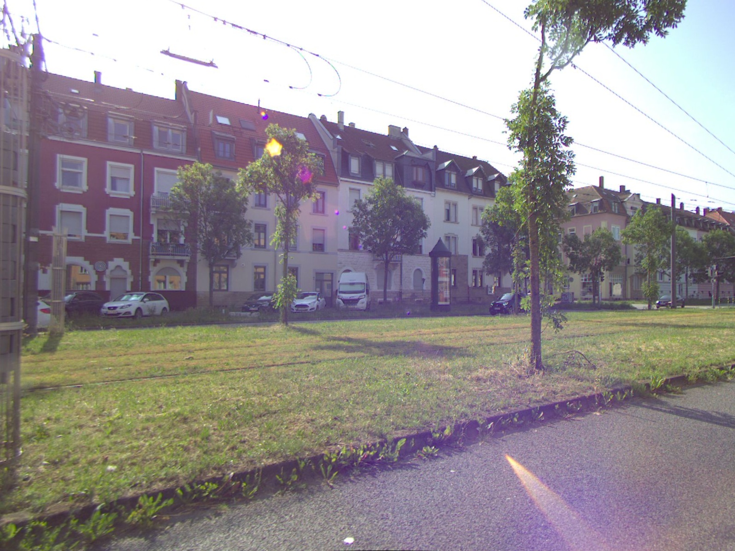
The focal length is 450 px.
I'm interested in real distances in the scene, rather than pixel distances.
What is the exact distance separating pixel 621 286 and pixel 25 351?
72799mm

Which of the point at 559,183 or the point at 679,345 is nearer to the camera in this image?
the point at 559,183

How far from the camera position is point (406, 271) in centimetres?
4514

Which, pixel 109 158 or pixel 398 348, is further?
pixel 109 158

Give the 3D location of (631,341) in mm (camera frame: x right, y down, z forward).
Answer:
(5809, 1402, 9680)

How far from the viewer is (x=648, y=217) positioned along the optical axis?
30.6 m

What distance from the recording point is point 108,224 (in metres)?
32.1

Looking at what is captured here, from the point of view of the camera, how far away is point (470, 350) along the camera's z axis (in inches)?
347

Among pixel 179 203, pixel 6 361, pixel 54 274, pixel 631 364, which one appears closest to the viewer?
pixel 631 364

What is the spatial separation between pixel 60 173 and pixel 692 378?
38.3 metres

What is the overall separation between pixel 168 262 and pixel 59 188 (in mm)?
7903

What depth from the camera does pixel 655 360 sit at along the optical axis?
292 inches

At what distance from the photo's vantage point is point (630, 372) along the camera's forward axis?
21.0 feet

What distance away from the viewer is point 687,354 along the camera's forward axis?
312 inches

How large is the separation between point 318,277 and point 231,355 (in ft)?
103

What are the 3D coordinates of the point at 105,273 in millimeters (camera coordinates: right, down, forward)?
(-17794, -109, 31638)

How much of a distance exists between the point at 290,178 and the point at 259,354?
9.59m

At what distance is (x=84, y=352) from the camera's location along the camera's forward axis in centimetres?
956

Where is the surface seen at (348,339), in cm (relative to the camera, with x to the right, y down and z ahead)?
(-46, 154, 1128)

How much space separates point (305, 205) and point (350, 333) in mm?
28352

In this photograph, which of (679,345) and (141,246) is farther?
(141,246)

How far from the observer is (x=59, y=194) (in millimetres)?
30519

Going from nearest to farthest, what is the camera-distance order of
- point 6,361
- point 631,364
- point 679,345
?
point 631,364 → point 6,361 → point 679,345
